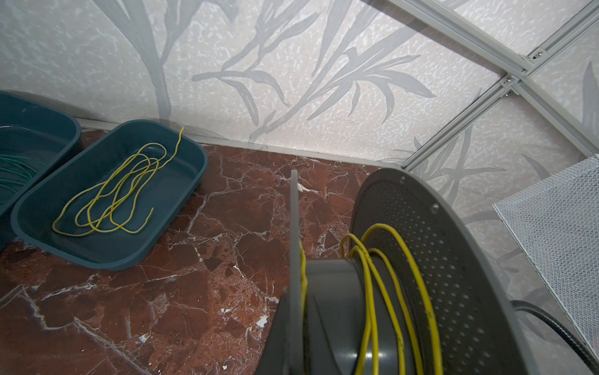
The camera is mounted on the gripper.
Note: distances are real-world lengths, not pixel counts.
**What distance is there between the spot at (78, 221) and the spot at (64, 97)?**
247 millimeters.

**How far are the spot at (367, 56) and the spot at (510, 83) from each other?**
410 millimeters.

**The spot at (367, 56) or the spot at (510, 83): which one is nearer the camera?**
The spot at (367, 56).

**Tell me the distance from the viewpoint to the spot at (535, 330).**
507 millimeters.

**How far does the camera sit from the spot at (64, 97)?**
405 millimeters.

**Can you tell me which is farther away, the spot at (78, 221) or the spot at (413, 184)?**
The spot at (78, 221).

**Give me the depth of the spot at (178, 336).**
317 millimeters.

**Tell me the distance between the spot at (413, 184) and the spot at (535, 330).**
723 millimeters.

